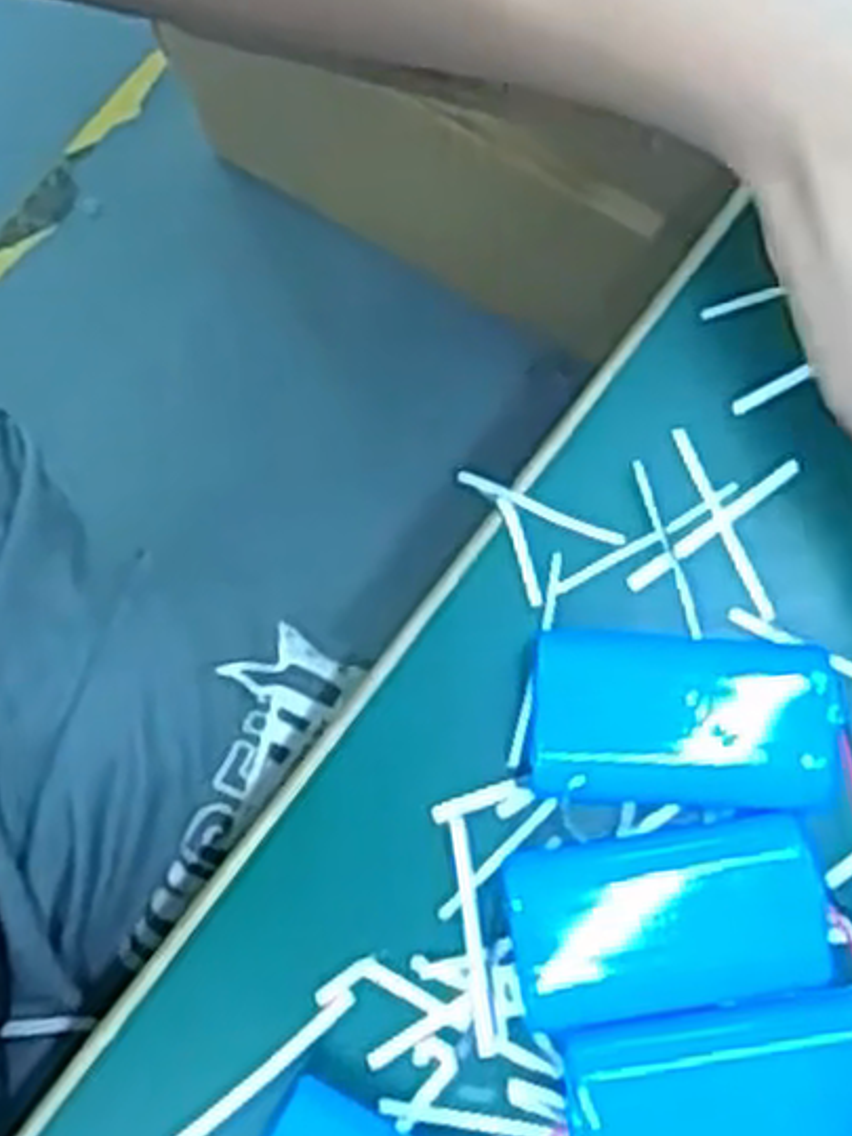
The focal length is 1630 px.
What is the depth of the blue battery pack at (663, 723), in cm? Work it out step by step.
Edge pixels: (528, 715), (842, 729)
Real size ≈ 7.2 cm
Size in the image = √((842 - 528)² + (729 - 715)²) = 314 px
Depth = focal length · real size / size in the image = 1630 · 7.2 / 314 = 37.4 cm
